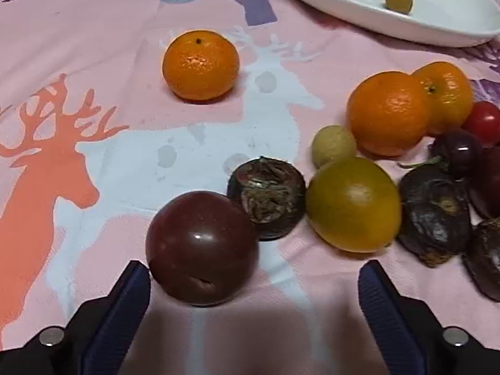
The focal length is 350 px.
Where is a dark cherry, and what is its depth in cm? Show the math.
Pixel: (200, 244)
Edge pixels: (161, 208), (241, 287)
Size in pixels = sqrt((241 - 161)^2 + (287 - 208)^2) = 112 px
Real size: about 3.9 cm
Distance = focal length * real size / size in pixels = 350 * 3.9 / 112 = 12.2 cm
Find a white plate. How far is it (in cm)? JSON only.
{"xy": [450, 14], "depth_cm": 29.9}
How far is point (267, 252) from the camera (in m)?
0.145
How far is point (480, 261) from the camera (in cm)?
12.9
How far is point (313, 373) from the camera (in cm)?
11.4
